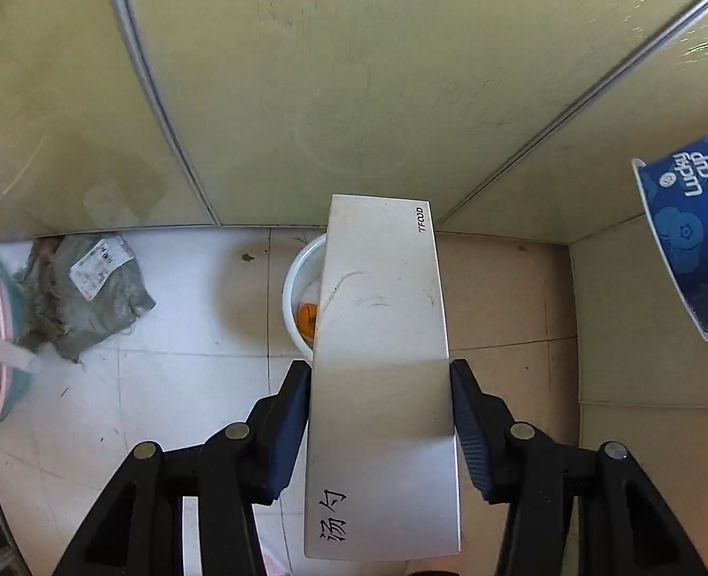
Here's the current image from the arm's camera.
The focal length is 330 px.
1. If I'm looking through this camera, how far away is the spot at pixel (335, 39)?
18.1 centimetres
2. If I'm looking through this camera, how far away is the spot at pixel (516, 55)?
17.8 centimetres
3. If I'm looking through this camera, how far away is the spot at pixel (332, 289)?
13.0 centimetres
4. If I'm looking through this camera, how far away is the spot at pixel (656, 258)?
36.0 centimetres
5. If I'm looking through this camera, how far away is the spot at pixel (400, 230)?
14.6 centimetres
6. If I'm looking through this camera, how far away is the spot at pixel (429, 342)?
11.8 centimetres
